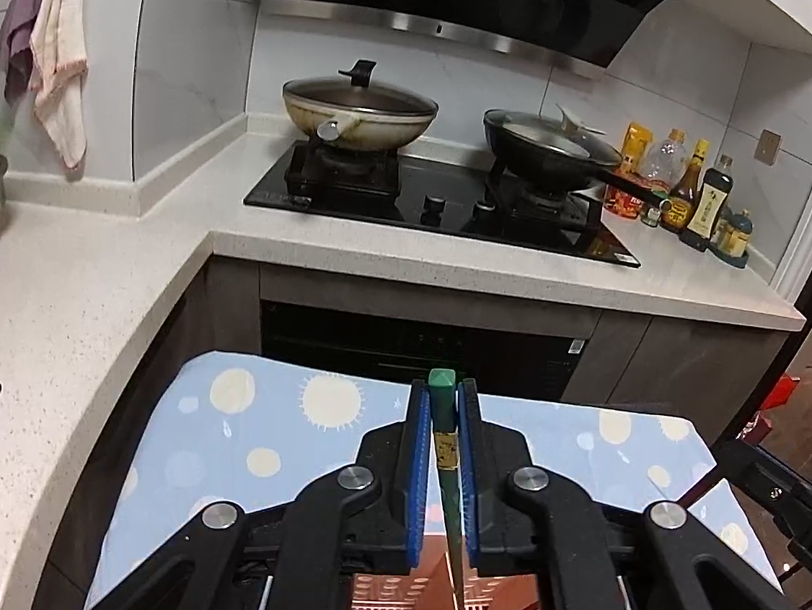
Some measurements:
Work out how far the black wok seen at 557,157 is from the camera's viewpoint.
0.818 meters
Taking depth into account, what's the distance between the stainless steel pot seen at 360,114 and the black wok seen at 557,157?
0.379 meters
